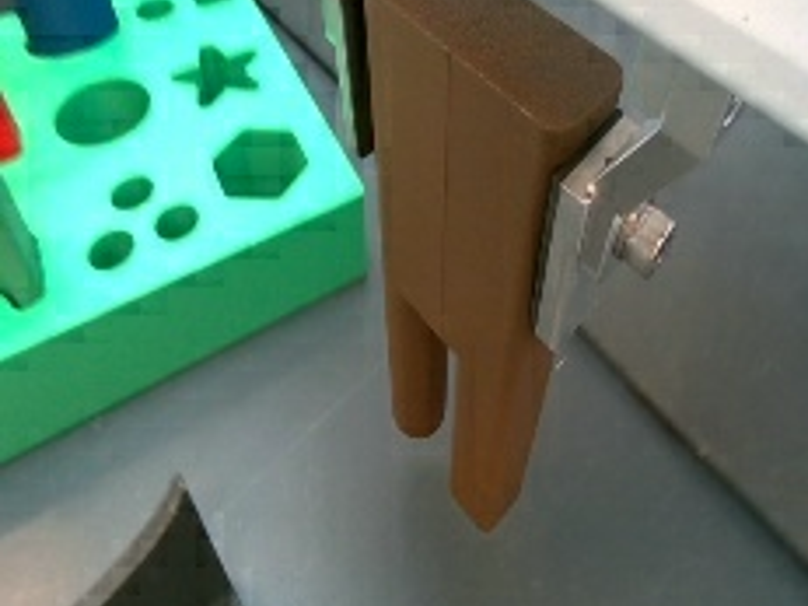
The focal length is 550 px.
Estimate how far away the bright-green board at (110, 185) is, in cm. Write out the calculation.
Physical size ~ 18.1 cm
Opposite edges: (47, 62), (198, 355)
Size in pixels = sqrt((198 - 47)**2 + (355 - 62)**2) = 330 px
Depth = focal length * physical size / size in pixels = 550 * 18.1 / 330 = 30.2 cm
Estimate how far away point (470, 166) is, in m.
0.121
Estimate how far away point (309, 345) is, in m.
0.307
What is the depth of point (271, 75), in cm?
34.5
